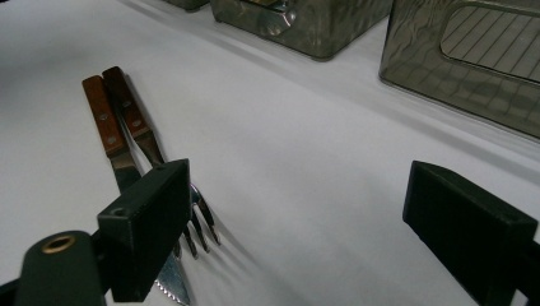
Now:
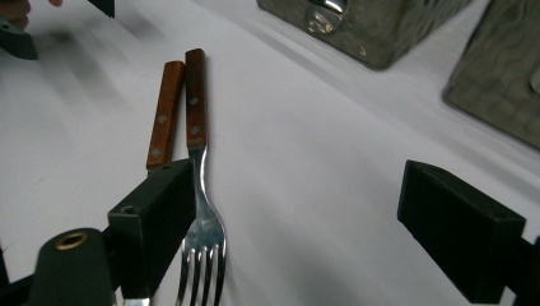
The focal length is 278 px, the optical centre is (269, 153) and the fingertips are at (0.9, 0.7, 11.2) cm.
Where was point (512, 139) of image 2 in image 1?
[440, 104]
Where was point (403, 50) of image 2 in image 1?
[342, 43]
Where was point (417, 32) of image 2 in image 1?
[353, 27]
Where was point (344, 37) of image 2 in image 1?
[291, 36]
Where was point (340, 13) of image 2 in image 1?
[285, 15]
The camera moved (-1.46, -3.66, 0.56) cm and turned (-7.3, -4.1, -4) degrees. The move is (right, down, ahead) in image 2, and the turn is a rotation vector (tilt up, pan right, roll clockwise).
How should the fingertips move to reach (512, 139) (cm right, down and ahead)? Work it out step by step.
Match in image 1: (440, 104)
Lens distortion: small
Without the rotation = (440, 104) rotated by (7.3, 4.1, 4) degrees = (479, 77)
Parallax in y = 77 - 139 = -62 px
Pixels from centre = 77 - 153 = -76 px
Depth = (focal length · move down - pixels from centre · move ahead) / parallax = (278 · (-3.66) - (-76) · 0.56) / (-62) = (-1017.48 - (-42.56)) / (-62) = -974.92 / (-62) = 15.7 cm
Right of the camera ≈ 13.9 cm
Down from the camera ≈ -0.8 cm
From the fingertips = (right, down, depth) - fingertips = (13.9, -0.8, 15.7) - (0.9, 0.7, 11.2) = (13.0, -1.5, 4.5) cm
Between the fingers? no
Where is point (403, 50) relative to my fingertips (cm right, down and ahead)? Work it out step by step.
Match in image 1: (342, 43)
Lens distortion: small
Without the rotation = (342, 43) rotated by (7.3, 4.1, 4) degrees = (379, 3)
Parallax in y = 3 - 50 = -47 px
Pixels from centre = 3 - 153 = -150 px
Depth = (focal length · move down - pixels from centre · move ahead) / parallax = (278 · (-3.66) - (-150) · 0.56) / (-47) = (-1017.48 - (-84)) / (-47) = -933.48 / (-47) = 19.9 cm
Right of the camera = (x - centre x) · depth / focal length = (403 - 269) · 19.9 / 278 = 9.6 cm
Down from the camera = (y - centre y) · depth / focal length = (50 - 153) · 19.9 / 278 = -7.4 cm
From the fingertips = (right, down, depth) - fingertips = (9.6, -7.4, 19.9) - (0.9, 0.7, 11.2) = (8.7, -8.1, 8.7) cm
Between the fingers? no
